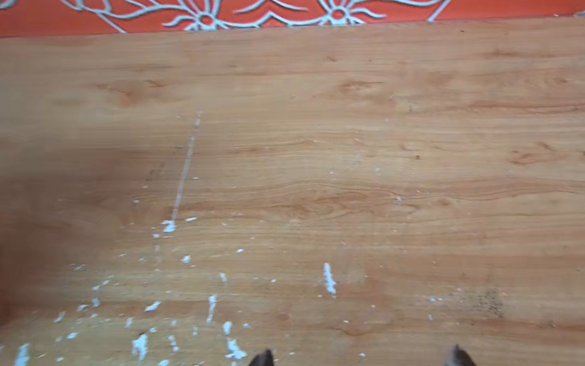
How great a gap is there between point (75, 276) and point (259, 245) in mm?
170

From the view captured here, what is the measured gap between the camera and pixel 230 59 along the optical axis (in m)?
0.573

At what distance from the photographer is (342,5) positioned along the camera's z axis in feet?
1.941

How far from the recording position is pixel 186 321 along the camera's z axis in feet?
1.097

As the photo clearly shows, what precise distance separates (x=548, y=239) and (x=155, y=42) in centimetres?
62.8

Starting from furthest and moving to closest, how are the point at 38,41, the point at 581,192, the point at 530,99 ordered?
the point at 38,41 → the point at 530,99 → the point at 581,192

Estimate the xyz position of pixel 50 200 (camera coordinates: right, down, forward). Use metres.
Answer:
(-0.257, 0.016, 0.456)

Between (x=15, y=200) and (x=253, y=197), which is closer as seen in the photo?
(x=253, y=197)

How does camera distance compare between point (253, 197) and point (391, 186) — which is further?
point (253, 197)

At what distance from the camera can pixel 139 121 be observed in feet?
1.692

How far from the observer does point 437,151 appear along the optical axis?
0.385 m

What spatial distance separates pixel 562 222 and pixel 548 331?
0.337 feet

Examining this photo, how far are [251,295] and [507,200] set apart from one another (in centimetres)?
25.8

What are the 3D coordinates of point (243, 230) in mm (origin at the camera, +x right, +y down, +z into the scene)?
(-45, 43, 377)

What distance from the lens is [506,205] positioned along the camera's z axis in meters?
0.328

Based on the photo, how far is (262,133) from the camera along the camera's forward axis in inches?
18.04

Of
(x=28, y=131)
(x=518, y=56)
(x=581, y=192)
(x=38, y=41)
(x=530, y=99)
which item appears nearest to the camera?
(x=581, y=192)

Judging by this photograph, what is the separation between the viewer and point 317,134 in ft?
1.442

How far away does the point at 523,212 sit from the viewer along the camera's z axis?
1.047 feet

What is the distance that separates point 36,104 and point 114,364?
408 millimetres

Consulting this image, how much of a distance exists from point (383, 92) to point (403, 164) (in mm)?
121

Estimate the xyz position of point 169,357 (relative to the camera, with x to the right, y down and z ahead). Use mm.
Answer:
(-93, 128, 319)
